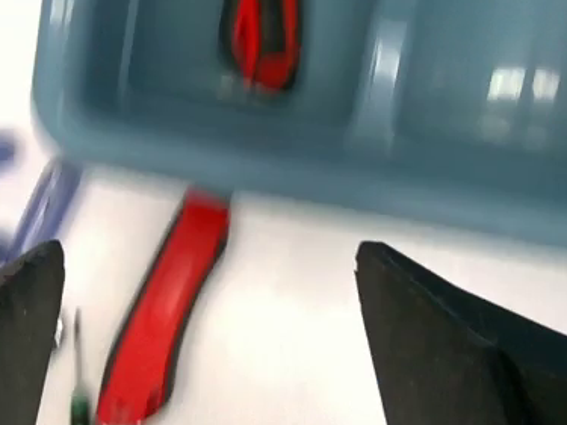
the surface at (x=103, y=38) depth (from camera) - 0.230 meters.
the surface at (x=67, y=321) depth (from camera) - 0.337 meters.
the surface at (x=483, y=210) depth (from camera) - 0.226 meters.
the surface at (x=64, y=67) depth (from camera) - 0.216 meters.
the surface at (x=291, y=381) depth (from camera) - 0.343 meters.
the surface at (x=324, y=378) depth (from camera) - 0.342 meters.
